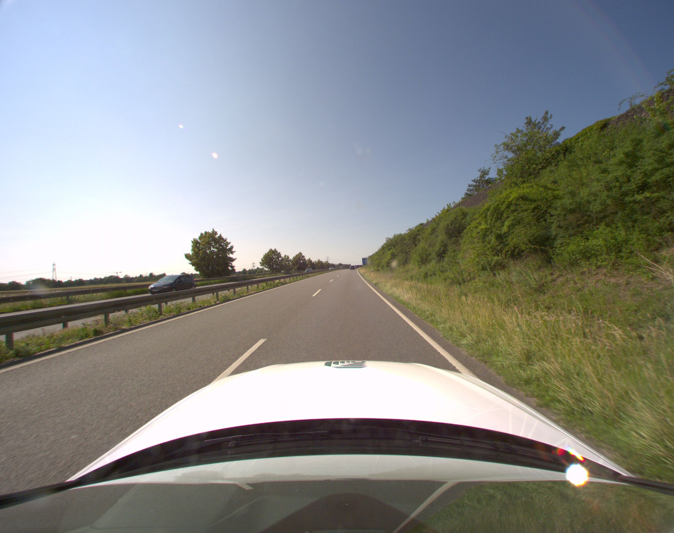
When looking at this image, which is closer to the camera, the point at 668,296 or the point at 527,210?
the point at 668,296

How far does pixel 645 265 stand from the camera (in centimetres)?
598

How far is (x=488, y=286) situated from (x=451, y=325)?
6.39 meters

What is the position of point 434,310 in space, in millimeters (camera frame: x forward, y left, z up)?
(7281, -2692, -1301)

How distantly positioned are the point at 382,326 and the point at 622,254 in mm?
6695

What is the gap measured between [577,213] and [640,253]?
7.80 feet

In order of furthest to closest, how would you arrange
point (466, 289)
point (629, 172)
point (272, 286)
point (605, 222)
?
point (272, 286) > point (466, 289) > point (605, 222) > point (629, 172)

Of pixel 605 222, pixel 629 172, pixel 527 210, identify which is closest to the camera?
pixel 629 172

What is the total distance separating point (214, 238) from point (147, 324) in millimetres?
36105

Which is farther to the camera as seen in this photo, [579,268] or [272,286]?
[272,286]

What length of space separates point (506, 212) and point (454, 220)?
10.8 meters

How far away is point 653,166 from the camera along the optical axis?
6.49 metres

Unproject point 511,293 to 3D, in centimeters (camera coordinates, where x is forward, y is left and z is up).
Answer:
(880, -593, -100)

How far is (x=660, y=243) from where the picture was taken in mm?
5475

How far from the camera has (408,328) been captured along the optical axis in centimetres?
625

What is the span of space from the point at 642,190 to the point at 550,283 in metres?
3.39

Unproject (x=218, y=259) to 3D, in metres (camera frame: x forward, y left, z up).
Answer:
(38.28, 18.76, 0.80)

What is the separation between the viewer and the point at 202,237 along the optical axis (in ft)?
132

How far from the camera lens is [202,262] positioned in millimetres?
39403

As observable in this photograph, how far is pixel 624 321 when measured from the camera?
4587 mm

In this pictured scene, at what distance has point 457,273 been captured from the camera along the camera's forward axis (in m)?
12.9

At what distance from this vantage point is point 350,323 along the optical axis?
6.80m

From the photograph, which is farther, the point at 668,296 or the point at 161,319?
the point at 161,319
